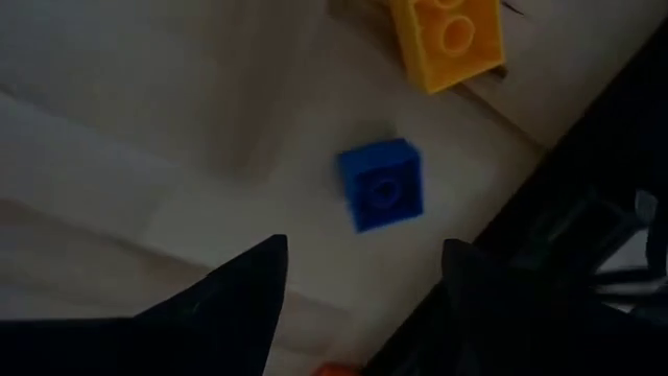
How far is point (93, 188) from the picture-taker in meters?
0.14

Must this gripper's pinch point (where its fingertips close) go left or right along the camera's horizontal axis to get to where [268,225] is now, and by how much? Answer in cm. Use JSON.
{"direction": "left", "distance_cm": 4.4}

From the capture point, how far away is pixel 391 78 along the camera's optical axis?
14.5cm

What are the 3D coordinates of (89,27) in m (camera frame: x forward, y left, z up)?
(0.115, 0.086, 0.056)

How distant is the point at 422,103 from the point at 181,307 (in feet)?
0.42

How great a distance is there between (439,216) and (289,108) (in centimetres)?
10.1

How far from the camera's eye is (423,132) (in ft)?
0.52

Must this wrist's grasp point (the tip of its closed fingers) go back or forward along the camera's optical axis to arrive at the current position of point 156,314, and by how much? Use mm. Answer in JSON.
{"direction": "back", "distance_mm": 51}

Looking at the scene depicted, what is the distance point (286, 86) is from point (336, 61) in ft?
0.07

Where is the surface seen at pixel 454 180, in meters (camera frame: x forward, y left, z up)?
(0.176, -0.061, 0.005)

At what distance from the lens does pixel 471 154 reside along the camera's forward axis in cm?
17.1

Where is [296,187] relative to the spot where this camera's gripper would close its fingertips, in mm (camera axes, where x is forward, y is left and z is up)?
(51, 30, 20)

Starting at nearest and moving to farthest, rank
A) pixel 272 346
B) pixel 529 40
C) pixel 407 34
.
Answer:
pixel 407 34 → pixel 529 40 → pixel 272 346

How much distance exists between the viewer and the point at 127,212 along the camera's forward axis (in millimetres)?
149

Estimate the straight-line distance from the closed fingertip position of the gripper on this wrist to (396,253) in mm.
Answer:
88

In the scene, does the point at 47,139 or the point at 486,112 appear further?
the point at 486,112

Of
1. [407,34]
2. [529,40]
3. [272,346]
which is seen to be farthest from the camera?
[272,346]

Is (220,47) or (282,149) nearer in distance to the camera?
(220,47)

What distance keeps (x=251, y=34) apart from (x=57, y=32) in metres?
0.06

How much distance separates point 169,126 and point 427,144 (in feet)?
0.38

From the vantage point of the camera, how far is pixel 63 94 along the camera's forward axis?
0.12 metres

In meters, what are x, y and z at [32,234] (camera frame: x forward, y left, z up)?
(0.146, 0.132, -0.019)

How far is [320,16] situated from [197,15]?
0.04 m

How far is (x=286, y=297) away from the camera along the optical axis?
19.1cm

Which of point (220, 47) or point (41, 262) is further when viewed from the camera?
point (41, 262)

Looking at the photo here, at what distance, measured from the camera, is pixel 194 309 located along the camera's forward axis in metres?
0.06

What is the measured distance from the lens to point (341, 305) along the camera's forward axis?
0.667 feet
